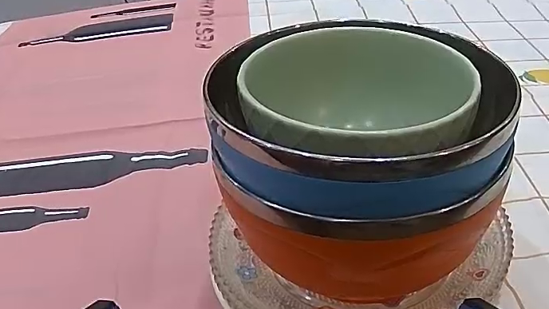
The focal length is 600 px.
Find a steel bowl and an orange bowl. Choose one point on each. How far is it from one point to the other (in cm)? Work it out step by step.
Steel bowl: at (495, 120), depth: about 21.3 cm
Orange bowl: at (385, 268), depth: about 21.2 cm
Gap in the image plane: about 6.9 cm
Depth gap = 21.3 - 21.2 = 0.1 cm
Straight-line distance = sqrt(gap in the image plane^2 + depth gap^2) = sqrt(6.9^2 + 0.1^2) = 6.9 cm
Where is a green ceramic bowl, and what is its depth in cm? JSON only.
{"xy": [345, 89], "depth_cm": 26.2}
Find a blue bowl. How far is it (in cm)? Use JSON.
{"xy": [318, 196], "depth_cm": 19.6}
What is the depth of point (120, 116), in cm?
46.0
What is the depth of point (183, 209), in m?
0.358
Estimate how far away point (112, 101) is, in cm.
48.2
